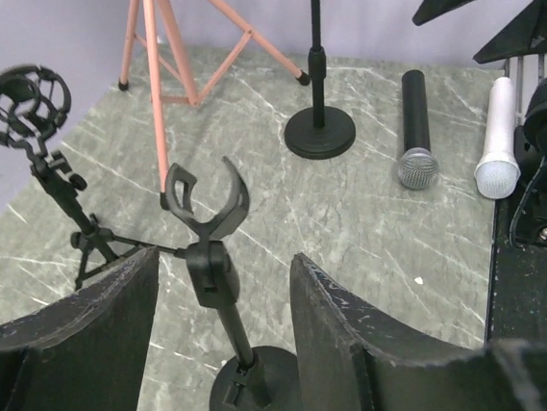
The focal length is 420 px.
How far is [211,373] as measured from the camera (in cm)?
45.4

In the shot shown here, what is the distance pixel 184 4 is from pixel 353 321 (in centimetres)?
91.7

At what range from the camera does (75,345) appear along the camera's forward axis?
7.2cm

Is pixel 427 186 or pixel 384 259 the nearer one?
pixel 384 259

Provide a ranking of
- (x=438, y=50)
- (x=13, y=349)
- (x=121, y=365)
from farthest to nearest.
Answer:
(x=438, y=50) → (x=121, y=365) → (x=13, y=349)

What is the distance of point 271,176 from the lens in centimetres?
62.4

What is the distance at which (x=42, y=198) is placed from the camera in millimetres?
649

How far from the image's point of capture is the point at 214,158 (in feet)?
2.173

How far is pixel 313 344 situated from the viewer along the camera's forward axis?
10.2cm

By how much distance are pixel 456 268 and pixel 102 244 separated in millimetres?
426

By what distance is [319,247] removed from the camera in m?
0.539

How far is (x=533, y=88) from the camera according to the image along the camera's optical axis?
26.56 inches

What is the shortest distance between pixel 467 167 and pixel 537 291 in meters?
0.190

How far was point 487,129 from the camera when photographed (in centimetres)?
59.8

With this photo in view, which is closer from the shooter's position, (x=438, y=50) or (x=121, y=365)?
(x=121, y=365)

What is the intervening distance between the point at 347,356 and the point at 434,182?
0.555m

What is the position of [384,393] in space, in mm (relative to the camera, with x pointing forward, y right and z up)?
(55, 14, -25)

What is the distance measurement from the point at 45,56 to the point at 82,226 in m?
0.384

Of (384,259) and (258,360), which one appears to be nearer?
(258,360)

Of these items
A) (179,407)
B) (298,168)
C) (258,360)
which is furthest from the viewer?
(298,168)

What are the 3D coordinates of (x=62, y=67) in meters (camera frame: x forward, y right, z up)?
(0.710, -0.376, 0.244)

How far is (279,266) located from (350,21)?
0.498m

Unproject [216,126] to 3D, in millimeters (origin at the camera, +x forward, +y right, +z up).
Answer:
(709, -98, 135)
